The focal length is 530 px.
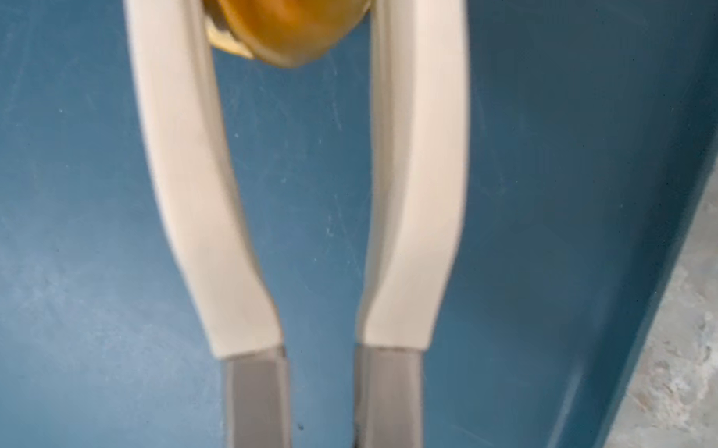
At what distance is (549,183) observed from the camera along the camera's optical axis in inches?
5.62

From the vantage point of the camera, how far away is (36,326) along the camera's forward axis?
0.149 m

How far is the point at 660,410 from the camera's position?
6.36 inches

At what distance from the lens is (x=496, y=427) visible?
0.157 metres

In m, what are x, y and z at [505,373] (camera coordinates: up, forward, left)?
(-0.042, 0.153, -0.042)

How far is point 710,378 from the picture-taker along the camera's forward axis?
160 millimetres

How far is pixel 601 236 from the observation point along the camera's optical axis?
146mm

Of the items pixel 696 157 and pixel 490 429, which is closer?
pixel 696 157

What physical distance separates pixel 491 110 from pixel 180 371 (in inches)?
4.38

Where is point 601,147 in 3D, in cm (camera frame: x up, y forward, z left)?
(1.7, 14.1, -6.1)

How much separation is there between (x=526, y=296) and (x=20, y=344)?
150 millimetres

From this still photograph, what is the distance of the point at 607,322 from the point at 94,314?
0.481 feet

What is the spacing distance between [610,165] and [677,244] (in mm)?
24

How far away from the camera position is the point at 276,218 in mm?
143

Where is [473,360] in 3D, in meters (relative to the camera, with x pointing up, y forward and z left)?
(-0.038, 0.153, -0.032)

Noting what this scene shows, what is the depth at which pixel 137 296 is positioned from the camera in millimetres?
147

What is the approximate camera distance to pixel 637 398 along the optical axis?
0.528ft

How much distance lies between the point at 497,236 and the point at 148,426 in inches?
4.64

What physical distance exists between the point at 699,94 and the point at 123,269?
0.154m
